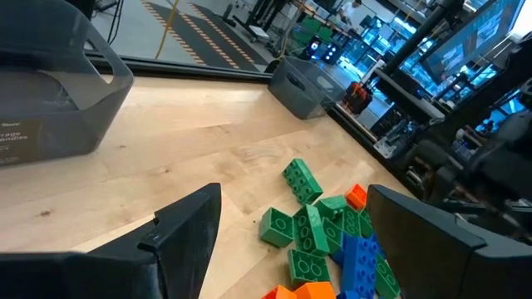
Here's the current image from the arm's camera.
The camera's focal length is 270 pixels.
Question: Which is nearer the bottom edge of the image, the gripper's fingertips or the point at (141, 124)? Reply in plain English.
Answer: The gripper's fingertips are nearer the bottom of the image than the point at (141, 124).

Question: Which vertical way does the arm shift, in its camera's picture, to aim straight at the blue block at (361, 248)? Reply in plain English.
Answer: Seen from the hand camera, aiming at the blue block at (361, 248) calls for a shift down.

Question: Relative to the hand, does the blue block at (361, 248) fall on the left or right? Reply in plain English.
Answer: To grasp the blue block at (361, 248), the jaws have to slide right.

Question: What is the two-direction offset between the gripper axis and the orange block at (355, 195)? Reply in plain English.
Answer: The sideways and vertical offset from the gripper's axis to the orange block at (355, 195) is 0.132 m right and 0.163 m down.

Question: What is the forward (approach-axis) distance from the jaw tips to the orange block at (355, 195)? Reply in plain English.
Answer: Depth-wise, along the approach, the orange block at (355, 195) lies in front of the fingers by 0.296 m.

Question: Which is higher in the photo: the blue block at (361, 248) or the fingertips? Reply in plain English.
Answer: In the photo, the fingertips appear higher than the blue block at (361, 248).

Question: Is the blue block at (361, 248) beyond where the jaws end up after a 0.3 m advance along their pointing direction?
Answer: no

